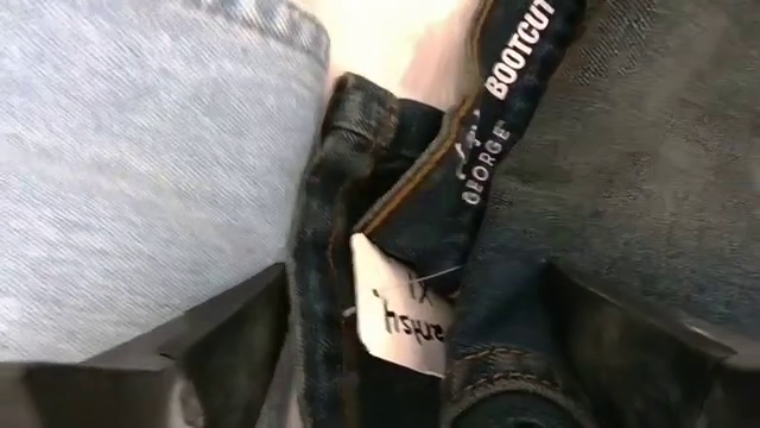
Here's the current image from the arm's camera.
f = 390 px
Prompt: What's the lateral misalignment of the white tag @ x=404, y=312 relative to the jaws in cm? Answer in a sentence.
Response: The side-to-side move that centers the gripper on the white tag @ x=404, y=312 is 0.4 cm to the left.

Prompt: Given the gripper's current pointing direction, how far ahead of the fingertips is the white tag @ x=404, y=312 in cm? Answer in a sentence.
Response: The approach depth from the fingertips to the white tag @ x=404, y=312 is about 0.6 cm.

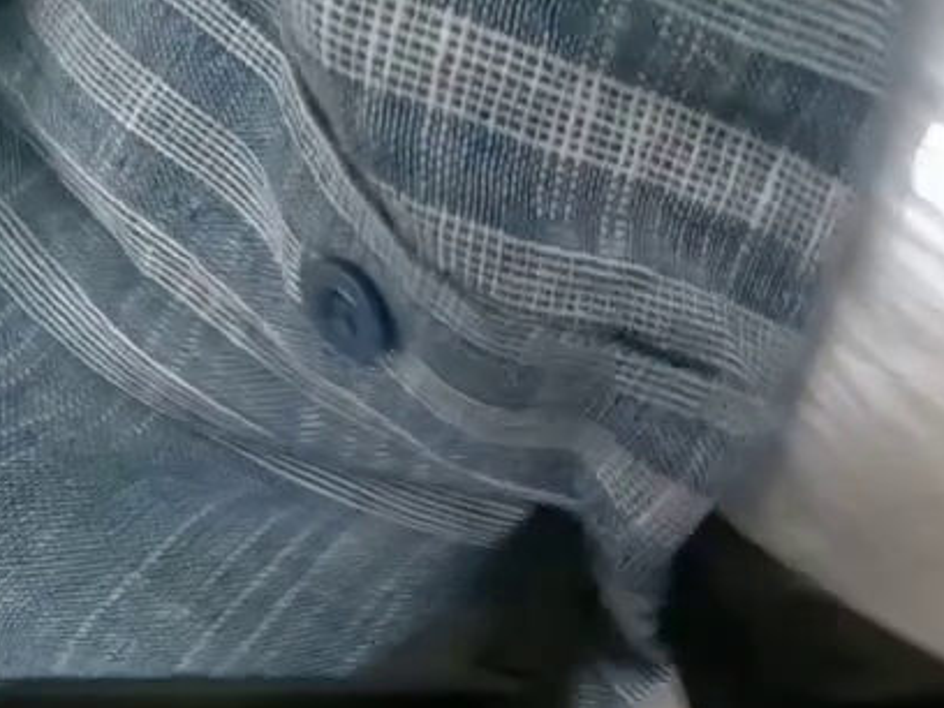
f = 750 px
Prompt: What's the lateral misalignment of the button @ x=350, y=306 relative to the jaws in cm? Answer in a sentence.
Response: The side-to-side move that centers the gripper on the button @ x=350, y=306 is 3.8 cm to the left.

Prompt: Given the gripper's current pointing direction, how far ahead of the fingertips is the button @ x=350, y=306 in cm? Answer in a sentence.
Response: The approach depth from the fingertips to the button @ x=350, y=306 is about 0.6 cm.

